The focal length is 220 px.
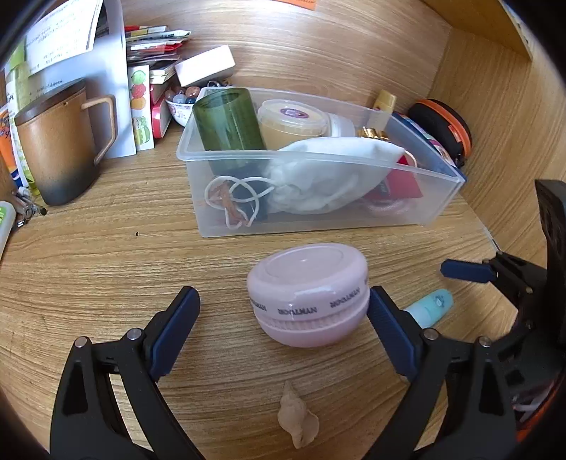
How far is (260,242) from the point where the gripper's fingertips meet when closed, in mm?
45

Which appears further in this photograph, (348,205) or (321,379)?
(348,205)

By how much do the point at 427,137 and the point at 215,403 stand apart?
437mm

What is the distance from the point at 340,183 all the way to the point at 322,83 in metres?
0.288

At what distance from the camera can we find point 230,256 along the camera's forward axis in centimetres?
15.1

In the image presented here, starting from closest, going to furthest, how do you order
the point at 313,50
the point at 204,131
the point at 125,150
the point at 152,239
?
the point at 204,131 < the point at 152,239 < the point at 125,150 < the point at 313,50

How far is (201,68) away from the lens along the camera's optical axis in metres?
0.198

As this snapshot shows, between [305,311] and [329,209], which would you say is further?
[329,209]

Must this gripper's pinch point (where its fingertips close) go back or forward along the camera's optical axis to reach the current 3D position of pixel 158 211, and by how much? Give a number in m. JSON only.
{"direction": "forward", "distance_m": 0.033}

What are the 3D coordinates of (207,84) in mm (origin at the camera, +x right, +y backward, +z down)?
(-94, -216, -181)

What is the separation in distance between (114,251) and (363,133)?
26.4cm

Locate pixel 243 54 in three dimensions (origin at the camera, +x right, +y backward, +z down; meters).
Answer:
(-0.060, -0.250, -0.268)

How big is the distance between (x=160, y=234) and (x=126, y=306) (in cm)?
6.3

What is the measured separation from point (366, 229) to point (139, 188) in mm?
225

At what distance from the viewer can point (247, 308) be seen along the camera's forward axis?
12.8 cm

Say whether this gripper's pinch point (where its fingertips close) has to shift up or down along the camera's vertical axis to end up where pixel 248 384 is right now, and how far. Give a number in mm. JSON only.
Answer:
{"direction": "down", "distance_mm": 51}

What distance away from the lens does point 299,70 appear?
292 mm

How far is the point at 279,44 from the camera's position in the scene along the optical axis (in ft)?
0.816

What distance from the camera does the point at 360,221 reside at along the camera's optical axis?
0.189 meters

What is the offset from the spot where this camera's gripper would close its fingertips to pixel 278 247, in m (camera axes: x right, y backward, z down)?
(-0.003, -0.034, -0.020)

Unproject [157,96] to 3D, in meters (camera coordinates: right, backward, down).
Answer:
(-0.148, -0.191, -0.158)

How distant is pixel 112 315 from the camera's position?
99mm

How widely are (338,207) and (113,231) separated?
18.5 cm

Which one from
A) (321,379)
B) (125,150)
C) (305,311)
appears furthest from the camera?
(125,150)

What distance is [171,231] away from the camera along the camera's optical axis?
153 mm

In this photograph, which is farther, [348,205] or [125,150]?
[125,150]

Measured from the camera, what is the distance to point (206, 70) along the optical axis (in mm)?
202
